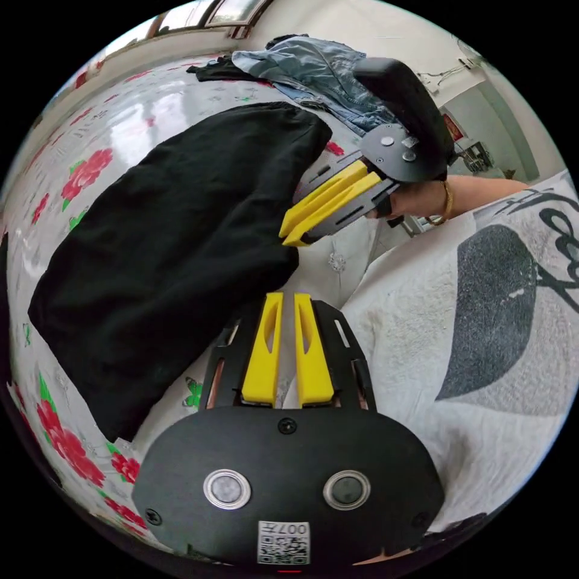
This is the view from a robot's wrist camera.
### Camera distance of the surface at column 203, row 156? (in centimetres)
About 16.9 centimeters.

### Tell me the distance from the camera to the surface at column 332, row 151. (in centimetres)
About 29.8 centimeters.

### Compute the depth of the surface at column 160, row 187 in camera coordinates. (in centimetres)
About 14.5 centimeters.

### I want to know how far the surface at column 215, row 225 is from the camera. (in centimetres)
About 16.6 centimeters.

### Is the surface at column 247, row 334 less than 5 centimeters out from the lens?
No.

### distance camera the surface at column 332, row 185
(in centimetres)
About 12.7 centimeters.

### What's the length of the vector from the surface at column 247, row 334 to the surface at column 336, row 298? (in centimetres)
About 16.2 centimeters.

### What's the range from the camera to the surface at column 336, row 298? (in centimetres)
About 22.5 centimeters.

